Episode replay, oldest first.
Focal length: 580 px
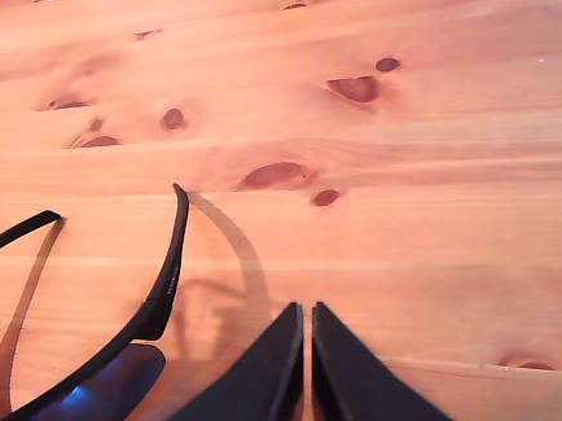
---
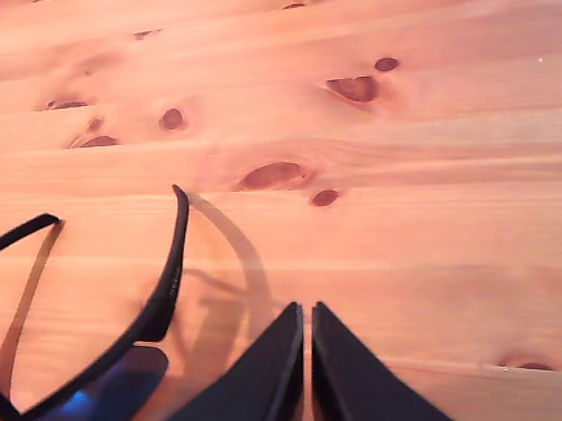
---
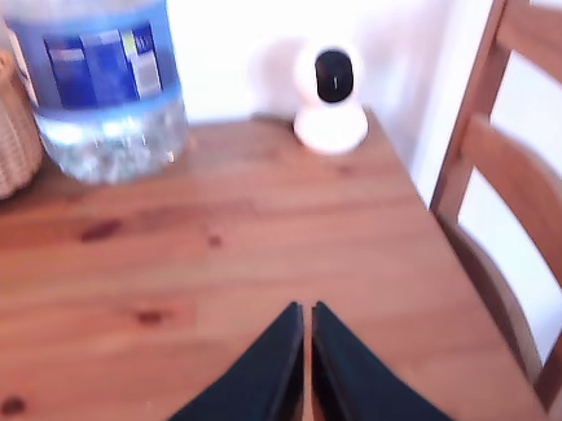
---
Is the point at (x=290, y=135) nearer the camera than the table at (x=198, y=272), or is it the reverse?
the table at (x=198, y=272)
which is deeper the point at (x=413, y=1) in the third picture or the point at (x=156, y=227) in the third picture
the point at (x=413, y=1) in the third picture
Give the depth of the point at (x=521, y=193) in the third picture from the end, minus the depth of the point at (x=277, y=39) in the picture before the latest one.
-16.0 cm
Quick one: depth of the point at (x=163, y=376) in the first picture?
approximately 28.0 cm
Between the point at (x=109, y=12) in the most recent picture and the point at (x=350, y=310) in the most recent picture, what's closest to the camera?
the point at (x=350, y=310) in the most recent picture
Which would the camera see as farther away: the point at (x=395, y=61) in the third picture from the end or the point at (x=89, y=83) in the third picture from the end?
the point at (x=89, y=83) in the third picture from the end
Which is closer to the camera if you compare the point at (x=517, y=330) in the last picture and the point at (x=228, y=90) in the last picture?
the point at (x=517, y=330) in the last picture
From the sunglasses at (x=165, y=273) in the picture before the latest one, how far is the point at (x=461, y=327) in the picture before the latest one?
approximately 15.5 cm
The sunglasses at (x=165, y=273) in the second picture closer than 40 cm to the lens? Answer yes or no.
yes
